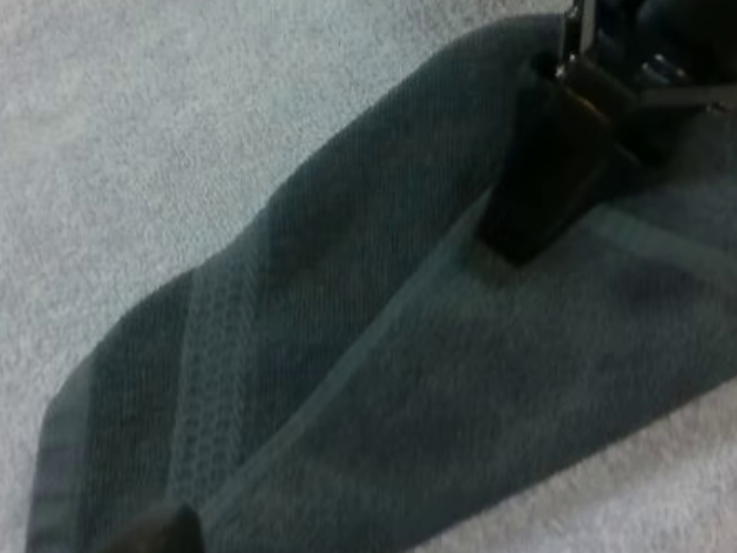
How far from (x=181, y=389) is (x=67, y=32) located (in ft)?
0.586

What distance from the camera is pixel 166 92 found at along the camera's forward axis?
433mm

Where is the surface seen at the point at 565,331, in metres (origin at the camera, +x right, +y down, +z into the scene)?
(0.072, 0.020, 0.368)

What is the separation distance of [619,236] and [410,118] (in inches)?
3.69

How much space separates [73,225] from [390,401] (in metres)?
0.149

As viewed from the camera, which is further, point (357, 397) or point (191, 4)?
point (191, 4)

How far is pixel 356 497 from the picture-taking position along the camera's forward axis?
1.149 feet

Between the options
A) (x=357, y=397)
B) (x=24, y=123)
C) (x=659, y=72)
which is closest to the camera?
(x=659, y=72)

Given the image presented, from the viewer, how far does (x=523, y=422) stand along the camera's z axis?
35.8cm

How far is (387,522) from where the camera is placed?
34.8cm

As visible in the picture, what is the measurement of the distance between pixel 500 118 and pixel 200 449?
0.168 m

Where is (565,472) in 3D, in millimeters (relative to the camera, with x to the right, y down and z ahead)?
(69, 69, 355)

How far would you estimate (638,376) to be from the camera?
0.361 meters

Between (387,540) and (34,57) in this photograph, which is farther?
(34,57)

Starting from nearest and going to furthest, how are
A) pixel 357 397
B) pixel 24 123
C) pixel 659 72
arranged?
pixel 659 72, pixel 357 397, pixel 24 123

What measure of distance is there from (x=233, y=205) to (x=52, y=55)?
0.365ft

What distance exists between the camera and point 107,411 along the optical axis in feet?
1.220

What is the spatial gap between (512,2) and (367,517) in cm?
23.1

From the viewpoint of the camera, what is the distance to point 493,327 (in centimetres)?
37.0

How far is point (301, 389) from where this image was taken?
1.199ft

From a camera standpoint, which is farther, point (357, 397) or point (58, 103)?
point (58, 103)

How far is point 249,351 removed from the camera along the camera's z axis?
14.64 inches

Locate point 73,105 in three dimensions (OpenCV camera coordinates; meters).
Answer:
(-0.123, -0.072, 0.434)
